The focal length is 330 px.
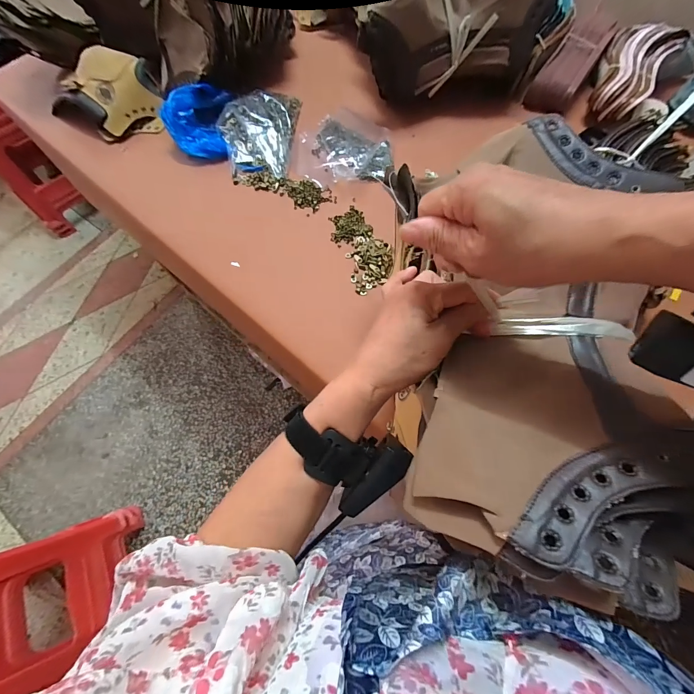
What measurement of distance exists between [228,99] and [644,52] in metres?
0.779

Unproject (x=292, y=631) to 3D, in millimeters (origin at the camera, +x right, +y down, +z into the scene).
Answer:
(-31, 158, 182)

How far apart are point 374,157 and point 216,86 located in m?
0.347

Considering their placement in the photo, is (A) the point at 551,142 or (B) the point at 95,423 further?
(B) the point at 95,423

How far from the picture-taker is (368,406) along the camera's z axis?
0.236 m

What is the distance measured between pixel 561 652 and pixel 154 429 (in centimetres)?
142.2

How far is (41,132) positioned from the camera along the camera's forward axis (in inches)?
28.56

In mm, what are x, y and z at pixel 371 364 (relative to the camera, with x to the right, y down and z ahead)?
(17, 13, 230)

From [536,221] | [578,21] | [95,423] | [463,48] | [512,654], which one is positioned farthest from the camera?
[95,423]

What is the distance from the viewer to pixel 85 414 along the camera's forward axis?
1.394 m

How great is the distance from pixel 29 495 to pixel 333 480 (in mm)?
1806

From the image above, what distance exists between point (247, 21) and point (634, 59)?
709mm

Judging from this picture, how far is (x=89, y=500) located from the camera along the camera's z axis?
48.93 inches

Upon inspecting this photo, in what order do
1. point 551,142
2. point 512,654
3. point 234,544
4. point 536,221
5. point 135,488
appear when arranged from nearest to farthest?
point 536,221 → point 512,654 → point 234,544 → point 551,142 → point 135,488

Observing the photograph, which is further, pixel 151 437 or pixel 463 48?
pixel 151 437

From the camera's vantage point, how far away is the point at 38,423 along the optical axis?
1.451 m

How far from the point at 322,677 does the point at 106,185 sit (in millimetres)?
816

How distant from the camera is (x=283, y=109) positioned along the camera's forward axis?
648 mm

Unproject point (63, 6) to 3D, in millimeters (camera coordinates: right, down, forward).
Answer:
(-548, -658, 632)

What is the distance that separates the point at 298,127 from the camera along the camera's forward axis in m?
0.663

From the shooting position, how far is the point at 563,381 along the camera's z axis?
23.0cm

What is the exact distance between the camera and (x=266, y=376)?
1.309 meters

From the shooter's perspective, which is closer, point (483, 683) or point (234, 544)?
point (483, 683)
